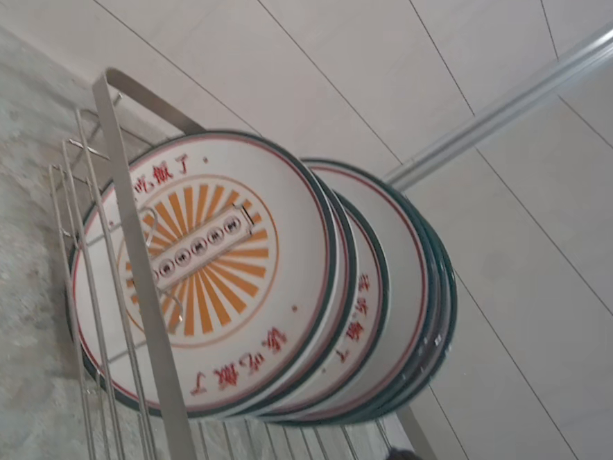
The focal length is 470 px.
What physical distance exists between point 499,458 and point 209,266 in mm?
665

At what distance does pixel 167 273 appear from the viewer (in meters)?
0.29

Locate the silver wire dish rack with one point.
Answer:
[184,457]

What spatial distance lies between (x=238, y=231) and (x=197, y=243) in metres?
0.03

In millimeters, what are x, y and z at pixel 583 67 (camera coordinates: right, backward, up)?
(408, -890, 242)

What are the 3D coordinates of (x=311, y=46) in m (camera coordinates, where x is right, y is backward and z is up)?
(0.001, -0.655, 0.233)

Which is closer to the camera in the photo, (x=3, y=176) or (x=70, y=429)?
(x=70, y=429)

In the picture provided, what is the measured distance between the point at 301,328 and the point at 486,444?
0.65m

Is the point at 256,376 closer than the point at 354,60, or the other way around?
the point at 256,376

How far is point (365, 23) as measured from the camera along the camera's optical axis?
0.67 meters

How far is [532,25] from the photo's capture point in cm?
81.0

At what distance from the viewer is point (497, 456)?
31.67 inches

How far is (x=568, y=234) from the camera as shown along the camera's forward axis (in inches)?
33.41

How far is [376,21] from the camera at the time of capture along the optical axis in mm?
671

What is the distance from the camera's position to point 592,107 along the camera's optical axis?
0.88 m

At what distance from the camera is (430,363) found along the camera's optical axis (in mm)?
375

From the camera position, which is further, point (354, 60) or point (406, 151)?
point (406, 151)

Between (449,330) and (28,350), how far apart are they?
0.30 m
